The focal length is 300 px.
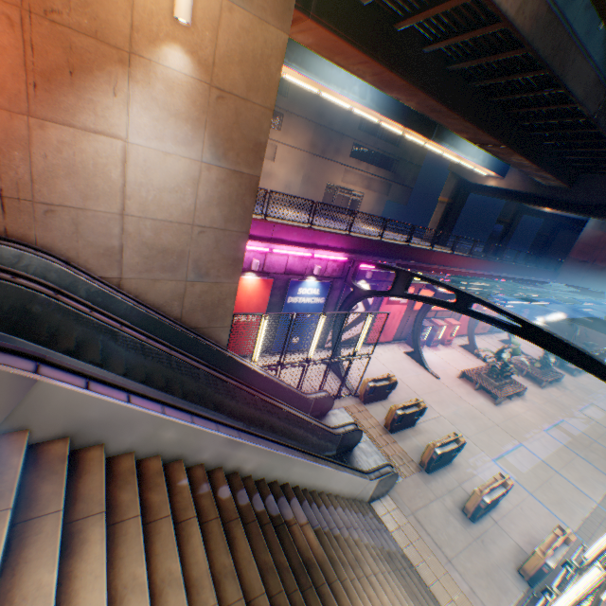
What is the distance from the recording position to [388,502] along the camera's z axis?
34.6 feet

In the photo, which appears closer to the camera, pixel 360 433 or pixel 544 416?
pixel 360 433

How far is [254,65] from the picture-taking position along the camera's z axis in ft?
21.9

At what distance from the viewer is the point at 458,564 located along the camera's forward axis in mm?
9250

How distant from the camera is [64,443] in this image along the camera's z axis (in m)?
3.65

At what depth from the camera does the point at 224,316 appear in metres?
9.26

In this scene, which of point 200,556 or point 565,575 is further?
point 565,575

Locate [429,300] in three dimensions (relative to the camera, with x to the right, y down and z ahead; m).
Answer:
(5.02, -0.09, 12.04)

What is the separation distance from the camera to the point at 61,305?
4.77 m

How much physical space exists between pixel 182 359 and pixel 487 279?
16.8m

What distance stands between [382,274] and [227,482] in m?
15.3

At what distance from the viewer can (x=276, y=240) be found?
13766mm

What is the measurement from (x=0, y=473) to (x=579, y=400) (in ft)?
100

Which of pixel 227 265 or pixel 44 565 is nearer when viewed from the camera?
pixel 44 565

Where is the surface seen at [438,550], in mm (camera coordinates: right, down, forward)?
(4253, 7751, 9484)

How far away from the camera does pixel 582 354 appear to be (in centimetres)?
816

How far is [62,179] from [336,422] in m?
12.4

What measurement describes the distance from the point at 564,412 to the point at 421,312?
1123 cm

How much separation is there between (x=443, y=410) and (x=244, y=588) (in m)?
15.1

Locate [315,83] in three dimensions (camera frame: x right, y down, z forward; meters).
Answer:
(0.68, -11.67, 16.12)

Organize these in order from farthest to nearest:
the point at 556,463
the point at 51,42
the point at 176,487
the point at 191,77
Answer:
1. the point at 556,463
2. the point at 191,77
3. the point at 51,42
4. the point at 176,487

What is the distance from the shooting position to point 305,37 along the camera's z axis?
1109 centimetres

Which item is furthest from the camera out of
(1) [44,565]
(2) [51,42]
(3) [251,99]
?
(3) [251,99]
